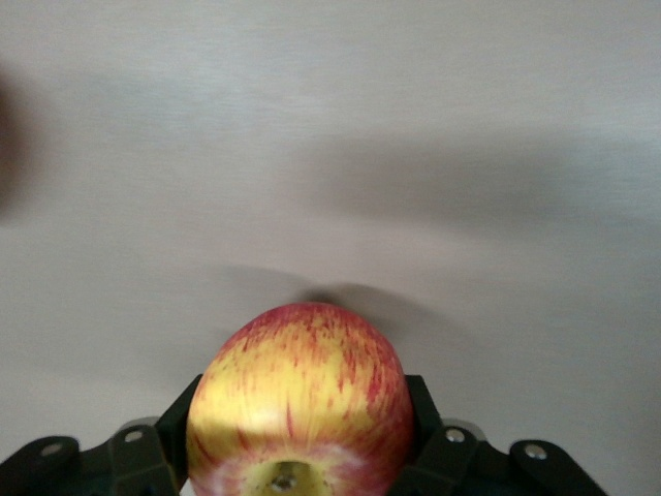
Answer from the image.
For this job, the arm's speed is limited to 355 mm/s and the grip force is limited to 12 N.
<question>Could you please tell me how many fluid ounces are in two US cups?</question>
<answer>16 US fluid ounces</answer>
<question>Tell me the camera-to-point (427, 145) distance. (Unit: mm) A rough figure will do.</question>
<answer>152</answer>
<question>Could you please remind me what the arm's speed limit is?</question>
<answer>The arm's speed limit is 355 mm/s.</answer>
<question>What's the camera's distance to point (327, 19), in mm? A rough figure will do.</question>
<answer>144</answer>
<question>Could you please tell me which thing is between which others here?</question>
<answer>The apple is between the two black gripper fingers.</answer>
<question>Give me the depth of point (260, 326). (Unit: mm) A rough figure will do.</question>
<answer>128</answer>
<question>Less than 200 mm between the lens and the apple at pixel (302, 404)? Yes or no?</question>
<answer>Yes</answer>
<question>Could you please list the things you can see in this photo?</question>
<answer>I can see a red and yellow apple, two black gripper fingers, a plain greyish surface and a dark blurry shape at the left edge.</answer>
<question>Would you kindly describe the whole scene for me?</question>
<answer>A red and yellow apple sits between two black gripper fingers at the bottom of the view. Behind it is a plain, pale grey surface with some soft shadows. A dark, blurry brownish shape shows at the left edge.</answer>
